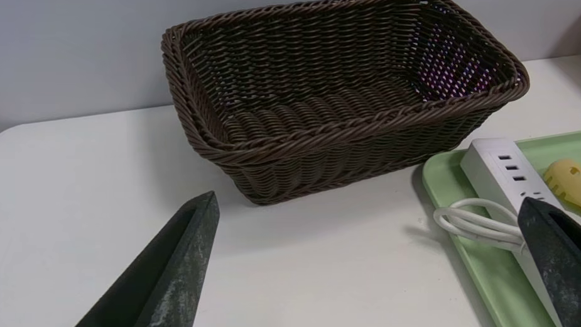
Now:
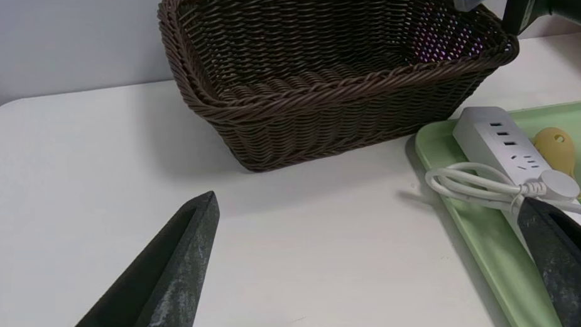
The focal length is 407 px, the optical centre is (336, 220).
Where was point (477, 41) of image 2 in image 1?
[486, 72]
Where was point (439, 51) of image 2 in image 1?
[447, 79]
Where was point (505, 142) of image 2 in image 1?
[514, 177]
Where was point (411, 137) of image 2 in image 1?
[417, 167]
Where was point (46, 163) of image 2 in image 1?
[47, 194]
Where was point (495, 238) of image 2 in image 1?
[504, 278]
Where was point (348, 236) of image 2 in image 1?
[355, 275]
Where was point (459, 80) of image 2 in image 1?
[468, 116]
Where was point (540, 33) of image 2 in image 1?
[547, 53]
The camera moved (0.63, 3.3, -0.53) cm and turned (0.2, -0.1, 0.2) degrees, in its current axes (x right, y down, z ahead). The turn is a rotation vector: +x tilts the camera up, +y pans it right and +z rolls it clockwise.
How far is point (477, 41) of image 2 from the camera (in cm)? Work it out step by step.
Same point in image 1: (486, 72)
Lens distortion: small
Without the rotation = (486, 72) rotated by (-0.2, 0.1, -0.2) degrees = (486, 73)
Parallax in y = 73 - 41 = 32 px
Pixels from centre = 73 - 220 = -147 px
Depth = (focal length × move down - pixels from centre × move ahead) / parallax = (407 × 3.3 - (-147) × (-0.53)) / 32 = (1343.1 - 77.91) / 32 = 1265.19 / 32 = 39.5 cm
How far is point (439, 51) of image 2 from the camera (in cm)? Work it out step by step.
Same point in image 1: (447, 79)
Lens distortion: small
Without the rotation = (447, 79) rotated by (-0.2, 0.1, -0.2) degrees = (447, 80)
Parallax in y = 80 - 51 = 29 px
Pixels from centre = 80 - 220 = -140 px
Depth = (focal length × move down - pixels from centre × move ahead) / parallax = (407 × 3.3 - (-140) × (-0.53)) / 29 = (1343.1 - 74.2) / 29 = 1268.9 / 29 = 43.8 cm
